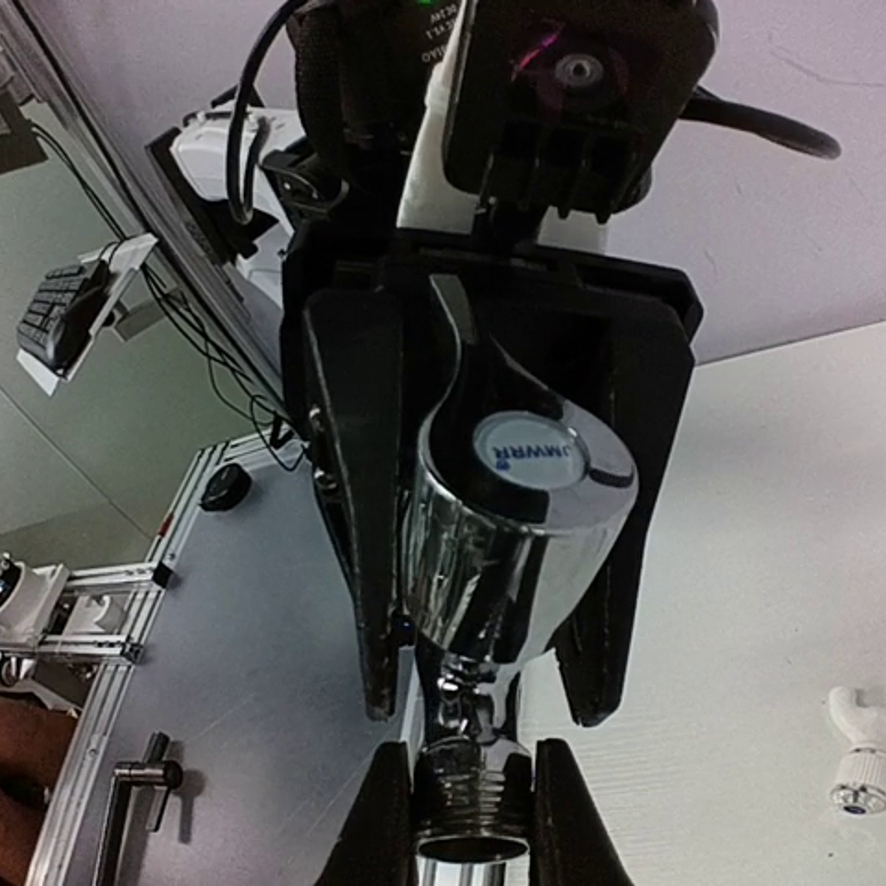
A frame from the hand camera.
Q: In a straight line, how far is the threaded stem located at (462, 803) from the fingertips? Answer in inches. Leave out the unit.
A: 0.6
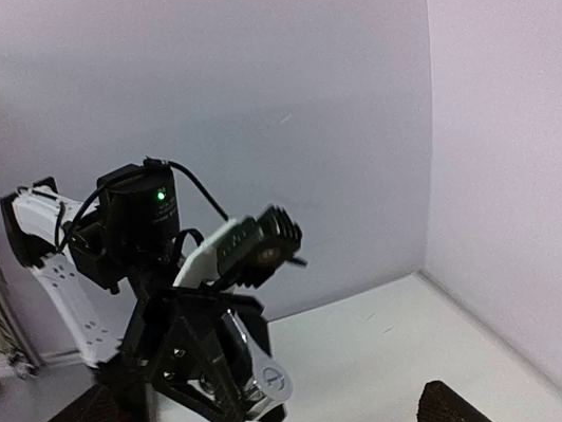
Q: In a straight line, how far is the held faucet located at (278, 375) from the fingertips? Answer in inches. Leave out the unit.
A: 4.5
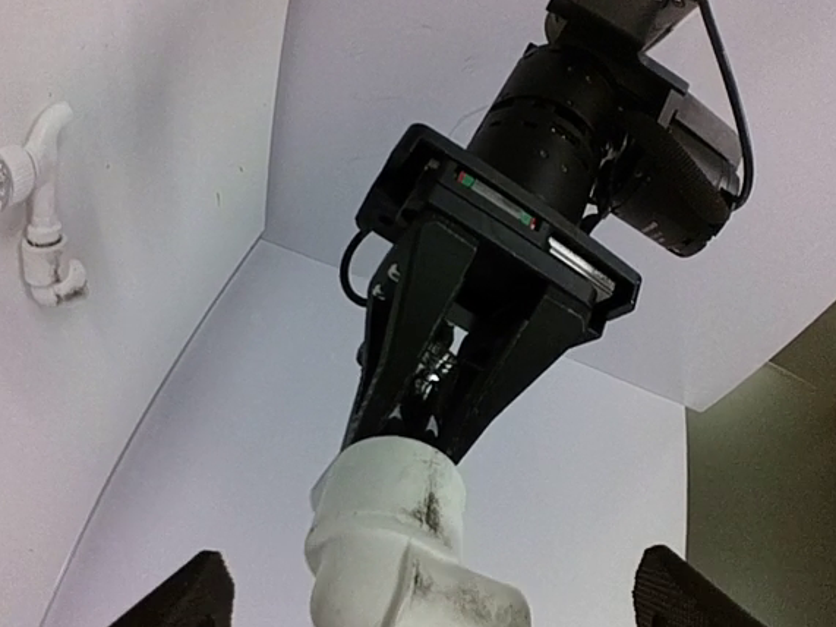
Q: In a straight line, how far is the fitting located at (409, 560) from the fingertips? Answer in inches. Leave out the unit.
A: 0.4
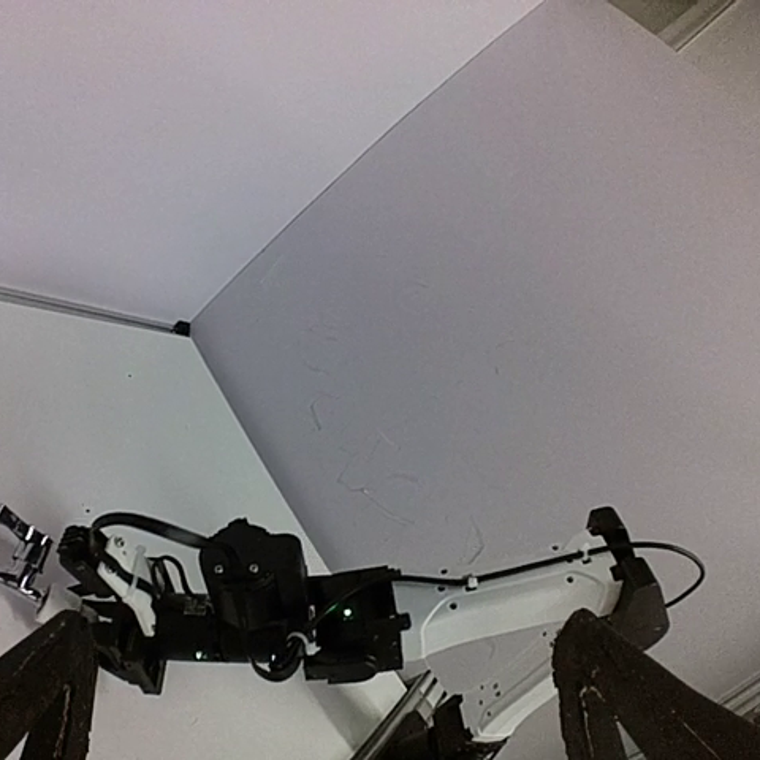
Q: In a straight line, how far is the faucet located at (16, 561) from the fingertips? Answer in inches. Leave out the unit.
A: 16.5
